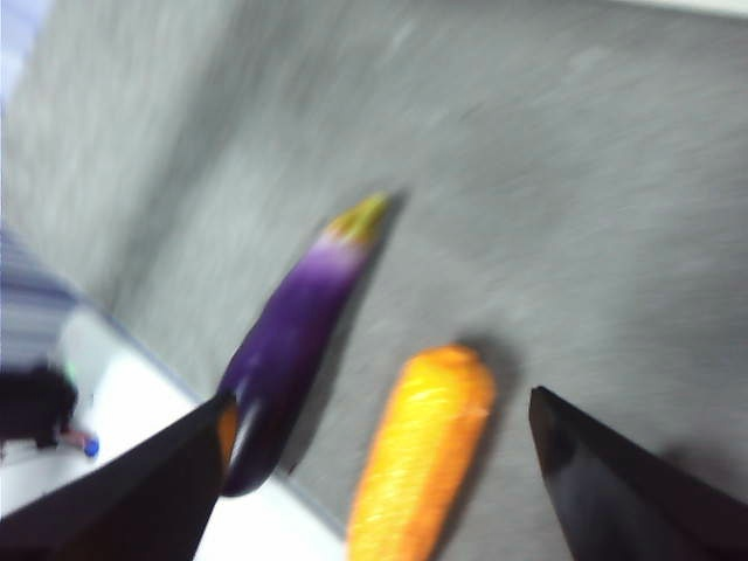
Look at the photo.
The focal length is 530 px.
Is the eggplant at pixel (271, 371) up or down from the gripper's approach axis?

It's down in the gripper's frame.

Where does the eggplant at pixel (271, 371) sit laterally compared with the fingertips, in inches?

2.6 inches left, more or less.

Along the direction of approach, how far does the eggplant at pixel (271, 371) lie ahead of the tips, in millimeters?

Roughly 165 millimeters ahead of the tips.

